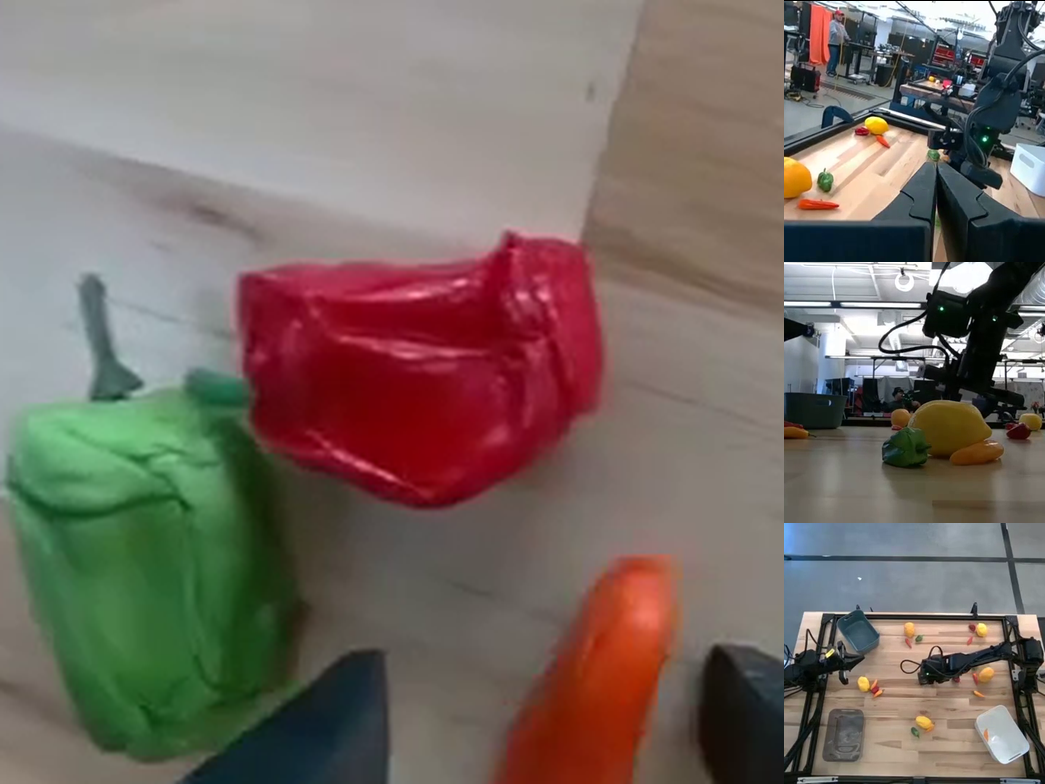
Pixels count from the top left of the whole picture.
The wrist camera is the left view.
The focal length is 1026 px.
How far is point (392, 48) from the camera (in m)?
0.108
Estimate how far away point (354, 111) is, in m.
0.109
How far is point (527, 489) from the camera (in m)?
0.111
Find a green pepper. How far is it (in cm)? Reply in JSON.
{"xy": [155, 564], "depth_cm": 10.1}
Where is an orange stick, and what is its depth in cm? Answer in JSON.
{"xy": [549, 775], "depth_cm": 10.6}
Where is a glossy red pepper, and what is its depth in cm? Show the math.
Pixel: (417, 360)
Opposite edges: (253, 402), (603, 353)
Size in pixels = √((603 - 253)² + (402 - 353)²) = 353 px
Physical size ≈ 3.2 cm
Distance = focal length · physical size / size in pixels = 1026 · 3.2 / 353 = 9.3 cm
